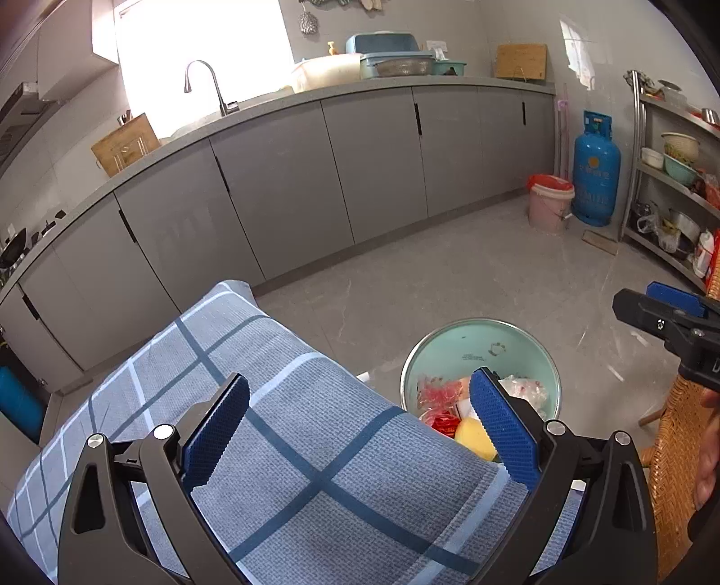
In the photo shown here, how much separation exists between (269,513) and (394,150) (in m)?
1.216

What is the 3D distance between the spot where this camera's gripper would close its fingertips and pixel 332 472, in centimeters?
10.7

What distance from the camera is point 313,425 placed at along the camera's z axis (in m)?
0.209

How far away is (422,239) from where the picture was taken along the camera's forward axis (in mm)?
1320

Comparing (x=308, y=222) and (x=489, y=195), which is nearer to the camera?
(x=308, y=222)

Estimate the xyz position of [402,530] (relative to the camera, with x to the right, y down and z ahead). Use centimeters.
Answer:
(3.0, 15.3, 13.1)

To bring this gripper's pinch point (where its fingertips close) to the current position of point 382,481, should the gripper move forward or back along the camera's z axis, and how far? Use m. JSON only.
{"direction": "forward", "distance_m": 0.032}

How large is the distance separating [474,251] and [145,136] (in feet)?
5.605

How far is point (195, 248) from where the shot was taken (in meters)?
0.953

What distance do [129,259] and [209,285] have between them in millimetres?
379

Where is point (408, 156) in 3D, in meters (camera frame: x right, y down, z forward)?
(0.227, -0.607, 1.102)

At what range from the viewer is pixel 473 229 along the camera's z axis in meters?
1.320

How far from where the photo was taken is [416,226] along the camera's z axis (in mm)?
1332

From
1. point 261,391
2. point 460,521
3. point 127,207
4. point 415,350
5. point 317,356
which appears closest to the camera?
point 460,521

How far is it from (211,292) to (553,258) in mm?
1301

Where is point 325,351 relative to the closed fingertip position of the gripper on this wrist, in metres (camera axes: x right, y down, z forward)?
(-0.107, 0.153, 0.791)

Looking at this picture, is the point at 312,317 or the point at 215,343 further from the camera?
the point at 312,317

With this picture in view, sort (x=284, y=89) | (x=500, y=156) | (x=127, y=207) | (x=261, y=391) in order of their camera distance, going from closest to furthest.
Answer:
(x=261, y=391) → (x=127, y=207) → (x=284, y=89) → (x=500, y=156)

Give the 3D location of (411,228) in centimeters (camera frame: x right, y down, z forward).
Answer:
(27.0, -33.0, 132.8)

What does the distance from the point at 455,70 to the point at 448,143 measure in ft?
1.620

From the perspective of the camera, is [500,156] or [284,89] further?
[500,156]

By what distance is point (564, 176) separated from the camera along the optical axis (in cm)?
139.4

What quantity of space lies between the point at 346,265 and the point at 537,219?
1024 mm

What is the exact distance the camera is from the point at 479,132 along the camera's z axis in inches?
45.23

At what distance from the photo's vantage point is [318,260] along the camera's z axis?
122.6cm

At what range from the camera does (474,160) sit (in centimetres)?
124.0

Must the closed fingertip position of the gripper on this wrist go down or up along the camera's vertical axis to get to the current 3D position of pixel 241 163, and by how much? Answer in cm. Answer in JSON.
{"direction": "up", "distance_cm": 50.9}
